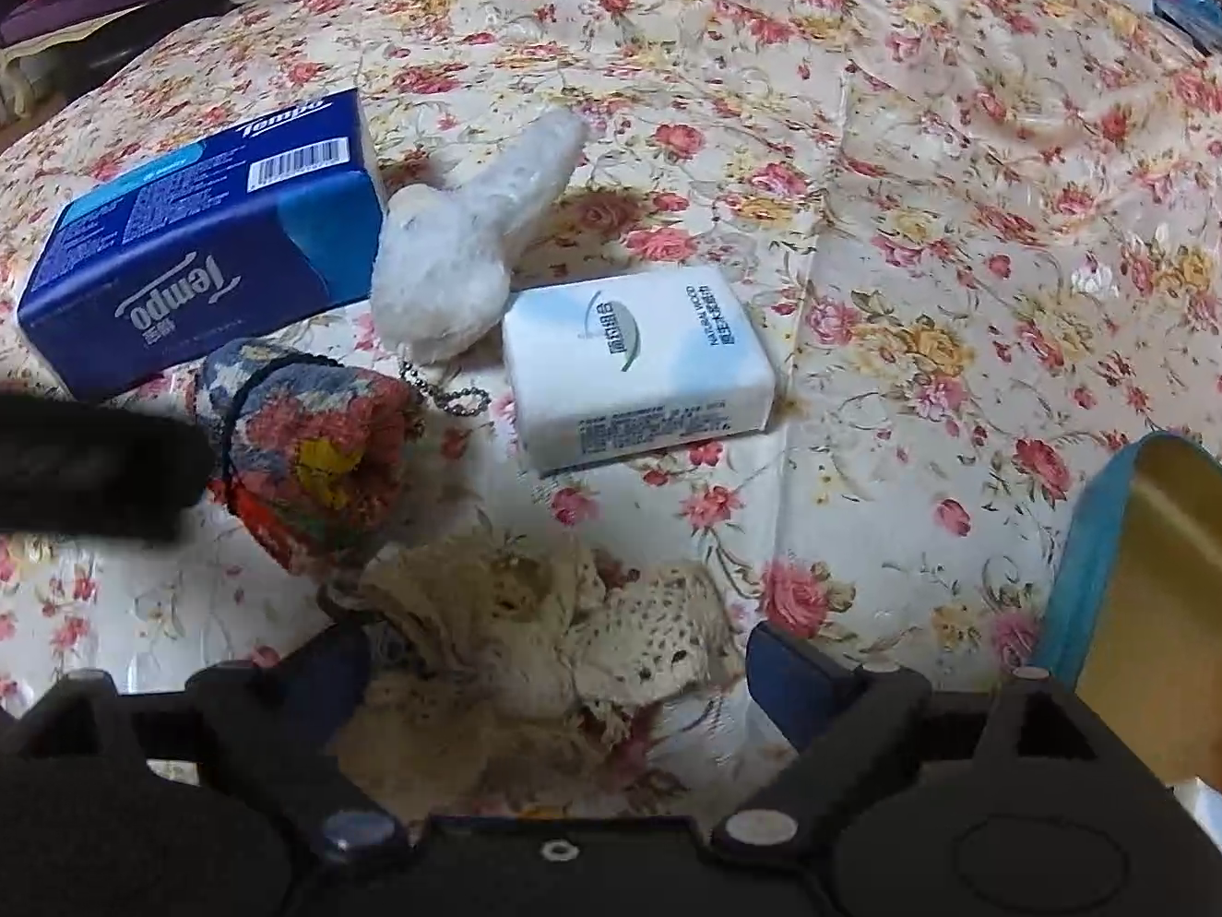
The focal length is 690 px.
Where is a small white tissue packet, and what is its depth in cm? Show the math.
Pixel: (625, 364)
Opposite edges: (512, 385), (756, 336)
Size in the image = sqrt((756 - 512)^2 + (385 - 336)^2) = 249 px
Real size ≈ 7.1 cm
Depth = focal length * real size / size in the image = 690 * 7.1 / 249 = 19.7 cm
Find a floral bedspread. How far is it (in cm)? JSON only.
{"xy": [994, 223], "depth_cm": 29.5}
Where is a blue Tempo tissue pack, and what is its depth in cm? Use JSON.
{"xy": [251, 227], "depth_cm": 21.4}
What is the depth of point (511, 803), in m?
0.14
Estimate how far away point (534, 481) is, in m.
0.20
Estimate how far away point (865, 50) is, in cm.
35.9
